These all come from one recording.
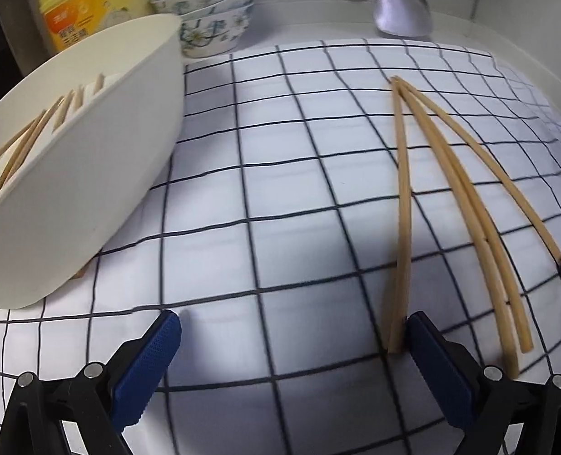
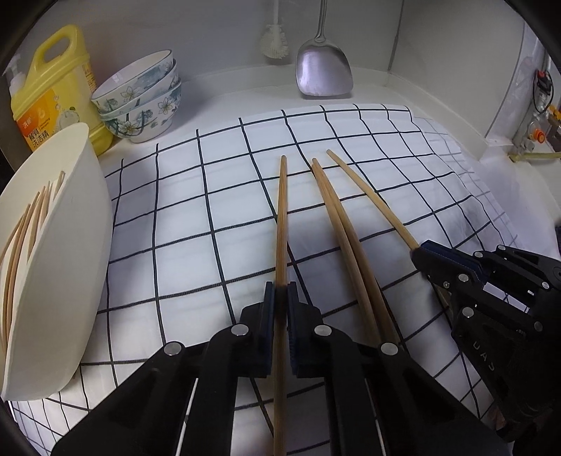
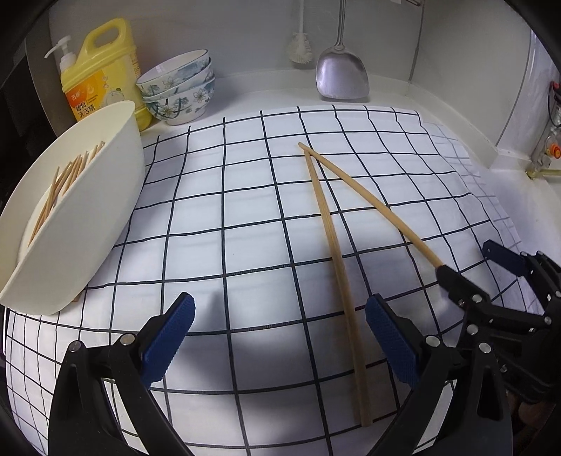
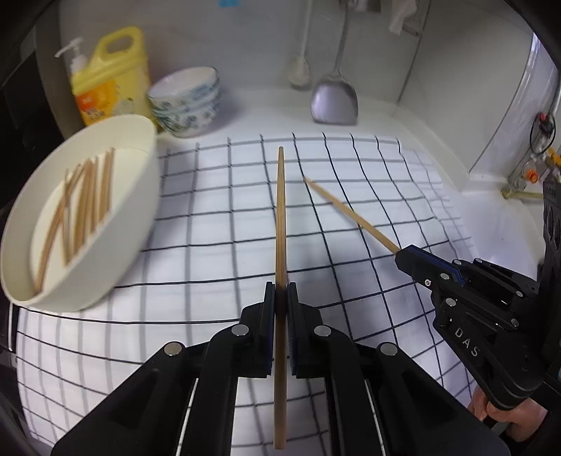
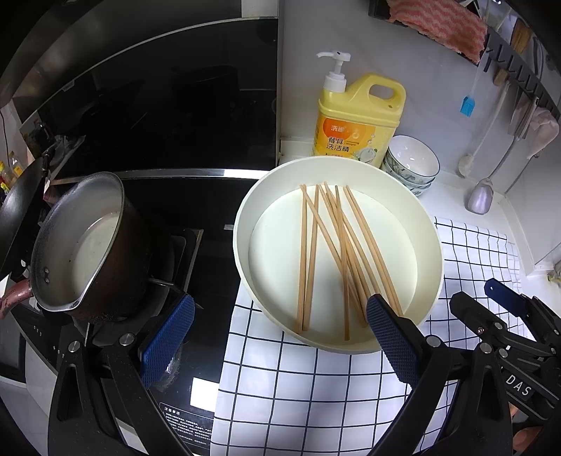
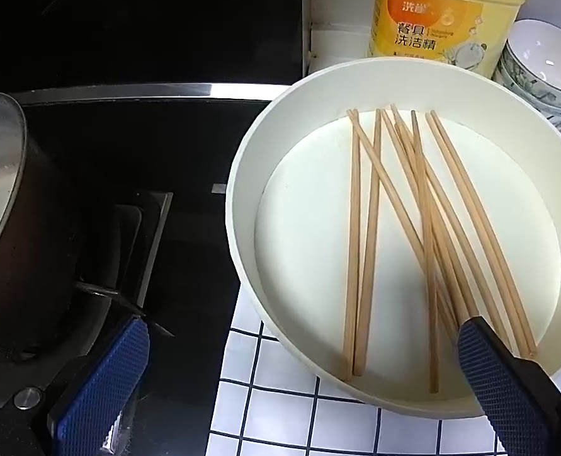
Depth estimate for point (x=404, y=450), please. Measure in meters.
0.233 metres
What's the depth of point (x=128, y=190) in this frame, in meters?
0.353 metres
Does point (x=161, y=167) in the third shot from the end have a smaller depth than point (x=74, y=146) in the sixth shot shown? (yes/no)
yes
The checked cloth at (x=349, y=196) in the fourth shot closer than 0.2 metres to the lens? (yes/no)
no
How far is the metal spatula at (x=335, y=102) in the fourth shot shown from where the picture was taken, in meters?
0.317 metres
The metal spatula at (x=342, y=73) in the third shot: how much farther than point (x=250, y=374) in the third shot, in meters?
0.150 metres
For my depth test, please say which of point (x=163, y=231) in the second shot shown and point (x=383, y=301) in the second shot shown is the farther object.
point (x=163, y=231) in the second shot shown
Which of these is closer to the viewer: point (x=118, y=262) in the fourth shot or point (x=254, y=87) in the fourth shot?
point (x=118, y=262) in the fourth shot
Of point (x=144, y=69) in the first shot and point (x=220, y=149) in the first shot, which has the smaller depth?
point (x=144, y=69) in the first shot
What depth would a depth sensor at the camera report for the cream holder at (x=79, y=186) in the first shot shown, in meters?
0.096 metres
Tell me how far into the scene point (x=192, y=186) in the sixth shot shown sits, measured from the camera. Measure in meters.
0.353 metres
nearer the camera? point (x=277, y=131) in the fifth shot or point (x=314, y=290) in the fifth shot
point (x=314, y=290) in the fifth shot
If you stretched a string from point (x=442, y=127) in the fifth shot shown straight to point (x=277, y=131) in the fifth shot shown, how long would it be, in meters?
0.366 metres
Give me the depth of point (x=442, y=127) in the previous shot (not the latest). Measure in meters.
0.326 metres
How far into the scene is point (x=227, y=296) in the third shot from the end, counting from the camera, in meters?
0.185 metres
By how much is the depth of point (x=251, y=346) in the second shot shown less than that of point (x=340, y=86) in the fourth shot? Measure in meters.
0.234 metres
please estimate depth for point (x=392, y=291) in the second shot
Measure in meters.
0.129 metres
